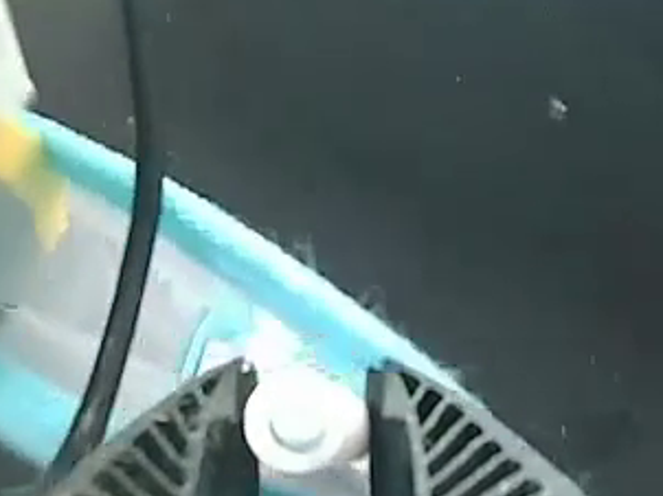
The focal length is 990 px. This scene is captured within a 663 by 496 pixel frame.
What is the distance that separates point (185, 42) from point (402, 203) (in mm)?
121

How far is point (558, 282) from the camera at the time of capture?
347mm

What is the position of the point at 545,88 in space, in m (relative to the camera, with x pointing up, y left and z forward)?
(0.066, -0.089, 0.403)

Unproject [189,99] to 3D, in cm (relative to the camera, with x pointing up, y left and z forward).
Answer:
(5.9, 5.6, 39.5)

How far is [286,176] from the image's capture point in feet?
1.224

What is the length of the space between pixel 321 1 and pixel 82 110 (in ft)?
0.377

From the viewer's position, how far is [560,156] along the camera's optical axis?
381mm

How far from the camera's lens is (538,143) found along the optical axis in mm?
385

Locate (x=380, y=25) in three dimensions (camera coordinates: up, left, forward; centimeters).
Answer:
(9.6, -2.1, 42.5)

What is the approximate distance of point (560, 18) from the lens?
43.0cm

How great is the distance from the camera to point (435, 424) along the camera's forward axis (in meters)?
0.119

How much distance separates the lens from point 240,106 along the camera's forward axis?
0.394 meters

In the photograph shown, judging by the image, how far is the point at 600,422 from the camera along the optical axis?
0.315 m

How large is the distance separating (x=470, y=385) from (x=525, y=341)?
0.026 m

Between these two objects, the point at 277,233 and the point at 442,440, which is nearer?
the point at 442,440

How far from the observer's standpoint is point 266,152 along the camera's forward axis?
0.380 metres

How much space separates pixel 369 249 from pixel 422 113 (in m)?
0.071

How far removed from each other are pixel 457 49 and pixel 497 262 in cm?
11.1

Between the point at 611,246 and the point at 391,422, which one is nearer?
the point at 391,422

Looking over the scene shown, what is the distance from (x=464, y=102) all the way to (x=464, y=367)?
0.401ft
